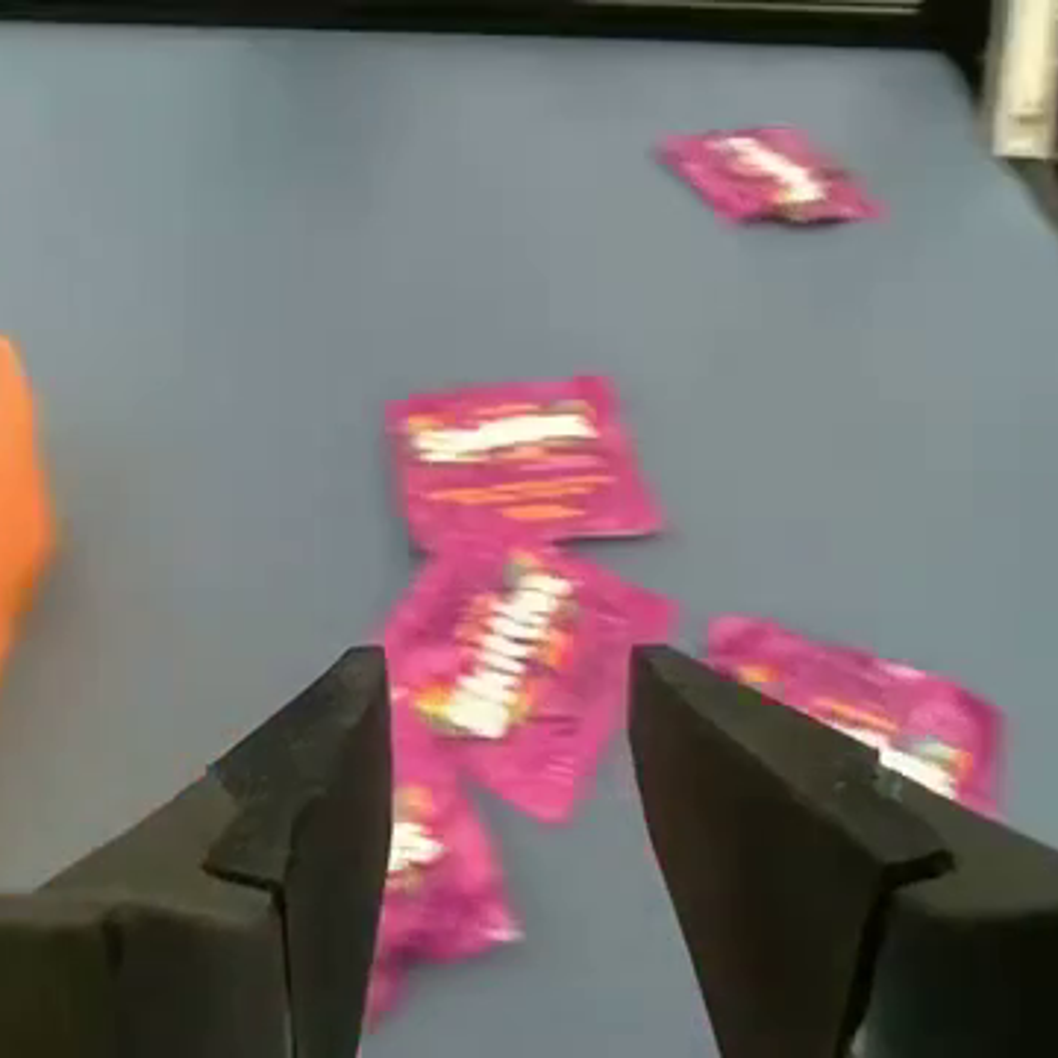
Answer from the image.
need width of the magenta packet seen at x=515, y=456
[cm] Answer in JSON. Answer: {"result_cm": 8.1}
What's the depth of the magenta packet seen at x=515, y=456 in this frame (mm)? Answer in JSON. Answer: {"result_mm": 324}
